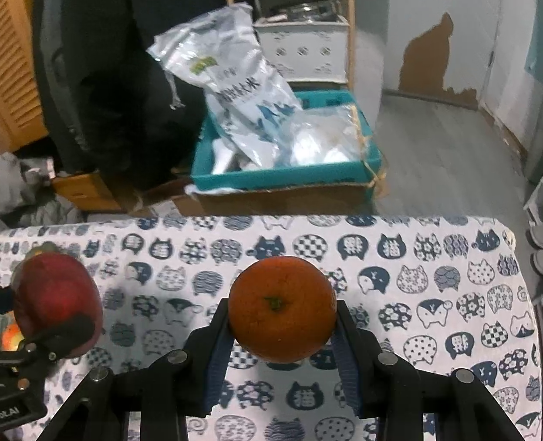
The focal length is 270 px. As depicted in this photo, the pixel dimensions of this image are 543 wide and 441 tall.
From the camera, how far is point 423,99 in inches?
52.17

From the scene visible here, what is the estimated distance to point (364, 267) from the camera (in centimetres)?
30.9

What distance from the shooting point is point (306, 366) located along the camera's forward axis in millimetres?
258

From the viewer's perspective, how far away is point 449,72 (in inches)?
45.04

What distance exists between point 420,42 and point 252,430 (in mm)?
1684

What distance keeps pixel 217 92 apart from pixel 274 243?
30.2 centimetres

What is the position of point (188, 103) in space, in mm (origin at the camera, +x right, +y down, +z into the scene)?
(-185, -261, 539)

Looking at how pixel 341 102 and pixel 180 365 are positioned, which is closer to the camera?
pixel 180 365

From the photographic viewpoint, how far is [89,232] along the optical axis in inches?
15.49

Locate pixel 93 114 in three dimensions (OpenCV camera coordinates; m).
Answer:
(-0.388, -0.239, 0.462)

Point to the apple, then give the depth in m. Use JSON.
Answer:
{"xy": [55, 293], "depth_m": 0.116}

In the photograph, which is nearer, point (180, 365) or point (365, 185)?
point (180, 365)

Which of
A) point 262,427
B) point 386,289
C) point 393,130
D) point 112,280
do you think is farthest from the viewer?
point 393,130

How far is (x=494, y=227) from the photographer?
0.290 m

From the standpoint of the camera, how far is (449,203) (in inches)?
32.28

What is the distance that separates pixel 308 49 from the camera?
55.7 centimetres

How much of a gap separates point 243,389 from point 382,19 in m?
1.091

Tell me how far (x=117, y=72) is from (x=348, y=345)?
0.611m
